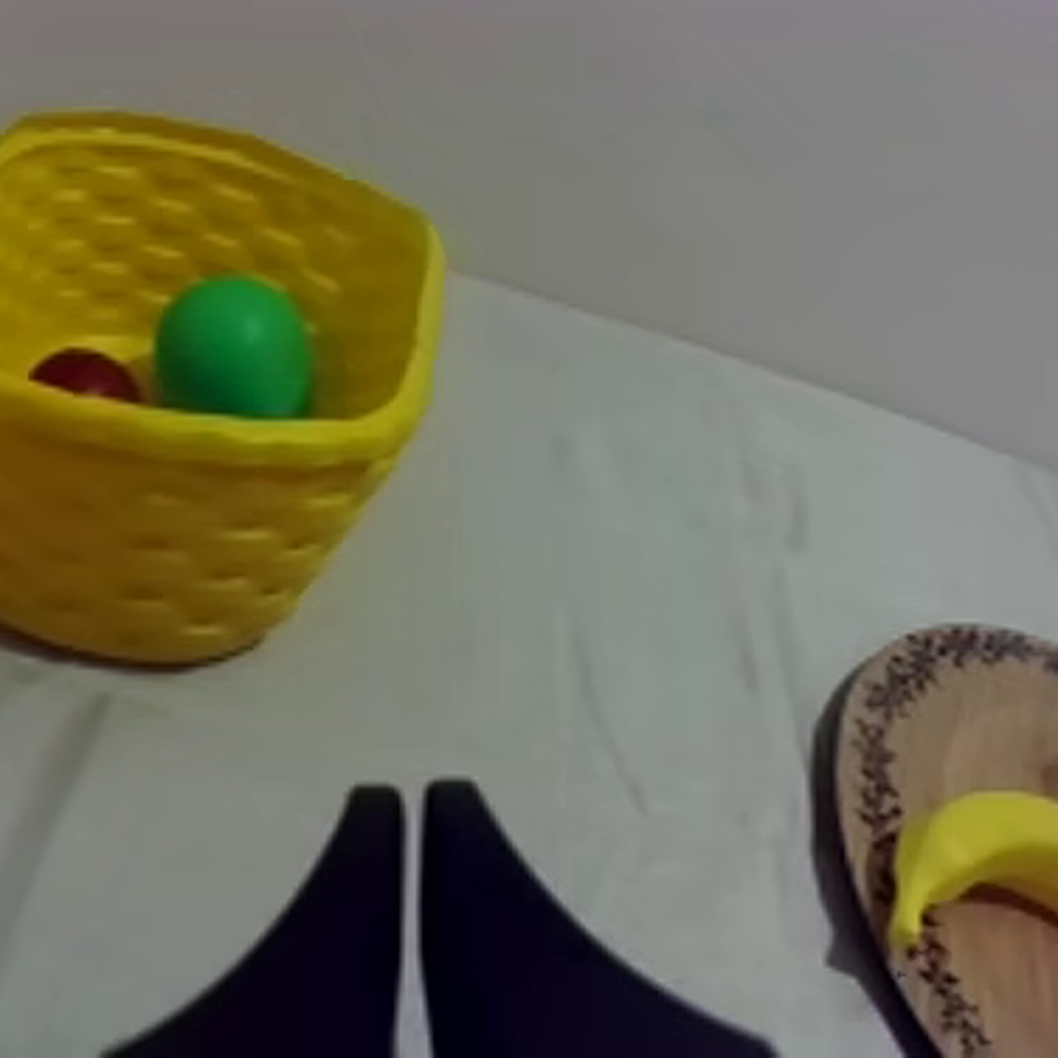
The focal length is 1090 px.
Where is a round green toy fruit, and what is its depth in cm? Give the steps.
Pixel: (232, 341)
Edge pixels: (156, 347), (310, 347)
Span in pixels = 310 - 156 = 154 px
True span: about 6.0 cm
Depth = focal length * true span / span in pixels = 1090 * 6.0 / 154 = 42.5 cm
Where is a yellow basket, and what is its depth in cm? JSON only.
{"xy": [119, 536], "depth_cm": 29.0}
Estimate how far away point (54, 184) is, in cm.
41.5
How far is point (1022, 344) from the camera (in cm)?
63.3
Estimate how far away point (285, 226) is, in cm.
44.9
